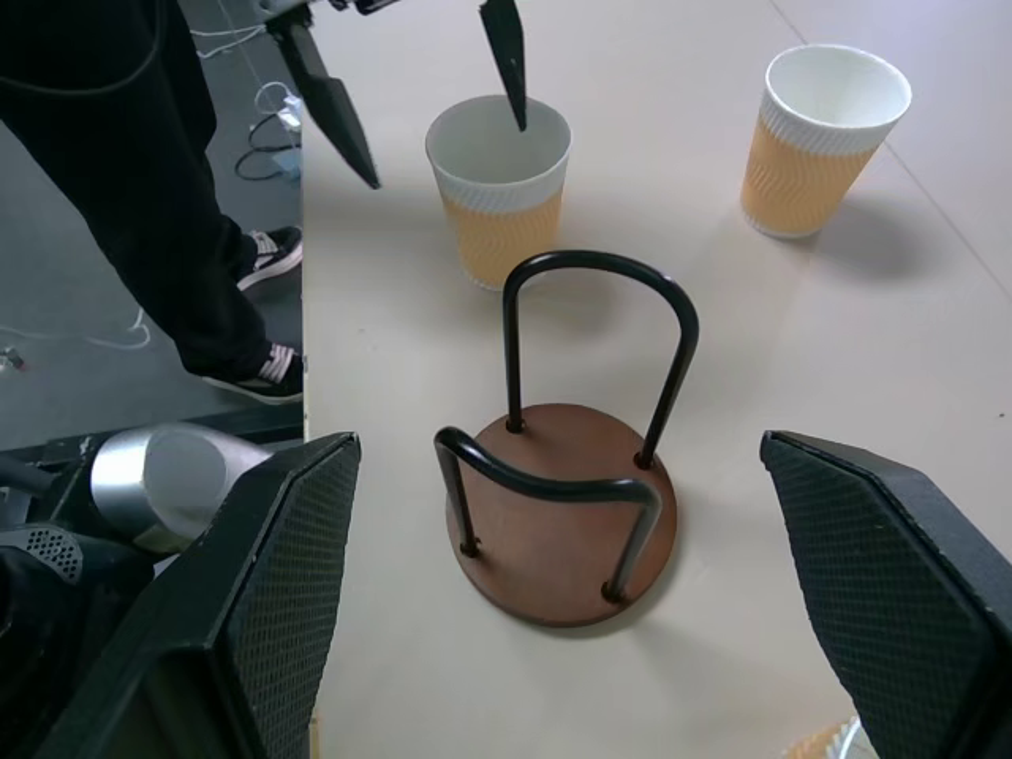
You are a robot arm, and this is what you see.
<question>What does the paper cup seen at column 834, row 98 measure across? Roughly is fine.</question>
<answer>Approx. 6 centimeters.</answer>
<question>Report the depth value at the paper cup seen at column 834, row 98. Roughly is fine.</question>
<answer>Approx. 35 centimeters.</answer>
